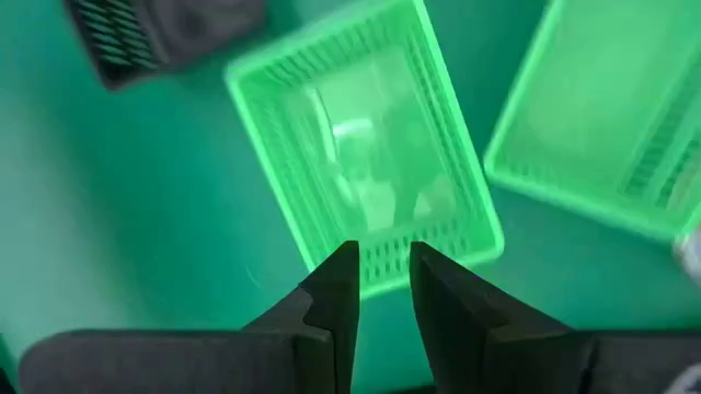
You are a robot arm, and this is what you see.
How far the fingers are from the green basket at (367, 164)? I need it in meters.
0.157

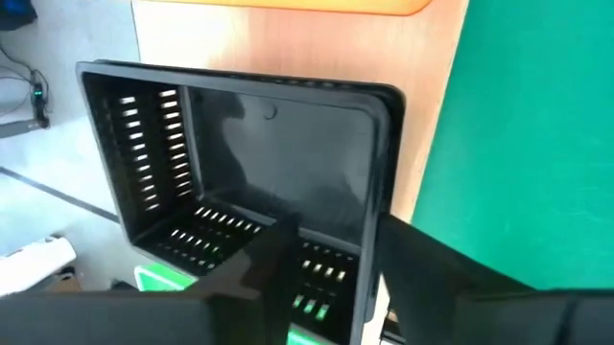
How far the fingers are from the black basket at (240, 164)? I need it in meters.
0.123

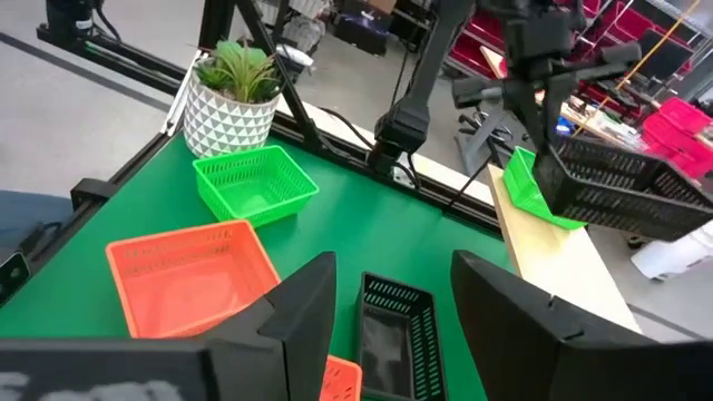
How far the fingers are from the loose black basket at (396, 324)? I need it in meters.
0.420

